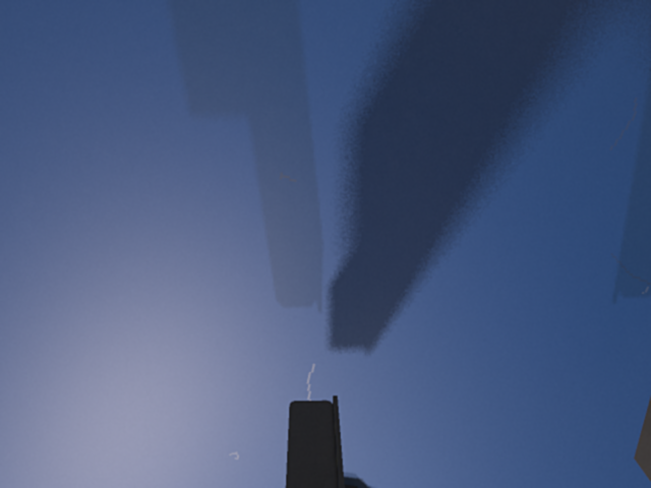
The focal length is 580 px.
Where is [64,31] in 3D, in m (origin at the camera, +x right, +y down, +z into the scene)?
(-0.052, -0.042, 0.115)

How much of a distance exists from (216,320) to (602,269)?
9.6 cm

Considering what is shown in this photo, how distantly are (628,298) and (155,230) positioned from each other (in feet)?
0.383

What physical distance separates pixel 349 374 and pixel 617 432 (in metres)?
0.079

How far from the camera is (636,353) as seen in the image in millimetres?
153

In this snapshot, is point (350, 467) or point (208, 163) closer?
point (208, 163)

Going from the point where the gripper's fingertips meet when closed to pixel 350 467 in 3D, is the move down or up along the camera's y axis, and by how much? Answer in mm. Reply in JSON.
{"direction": "down", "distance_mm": 20}

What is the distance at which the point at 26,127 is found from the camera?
0.403 feet

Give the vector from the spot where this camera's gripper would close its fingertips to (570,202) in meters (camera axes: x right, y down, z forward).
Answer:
(0.018, -0.052, -0.001)

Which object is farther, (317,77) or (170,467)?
(170,467)

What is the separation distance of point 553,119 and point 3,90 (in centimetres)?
11.6

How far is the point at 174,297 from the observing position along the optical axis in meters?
0.141

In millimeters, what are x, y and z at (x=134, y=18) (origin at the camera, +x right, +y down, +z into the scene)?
(-38, -45, 115)

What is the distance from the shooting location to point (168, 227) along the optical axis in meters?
0.133

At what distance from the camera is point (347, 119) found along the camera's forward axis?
125 mm

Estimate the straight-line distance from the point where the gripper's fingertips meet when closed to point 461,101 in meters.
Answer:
0.075

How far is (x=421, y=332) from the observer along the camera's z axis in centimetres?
14.8

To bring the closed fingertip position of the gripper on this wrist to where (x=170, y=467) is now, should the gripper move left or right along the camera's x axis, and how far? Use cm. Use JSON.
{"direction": "left", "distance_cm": 8.2}

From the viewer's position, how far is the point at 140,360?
0.147 meters

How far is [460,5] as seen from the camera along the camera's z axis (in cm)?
11.7

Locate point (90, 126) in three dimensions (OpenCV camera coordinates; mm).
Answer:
(-50, -25, 123)

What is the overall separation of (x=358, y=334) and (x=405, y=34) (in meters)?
0.072

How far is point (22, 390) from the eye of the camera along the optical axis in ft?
0.491

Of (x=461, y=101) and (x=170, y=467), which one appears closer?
(x=461, y=101)

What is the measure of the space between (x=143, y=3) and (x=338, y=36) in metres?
0.039
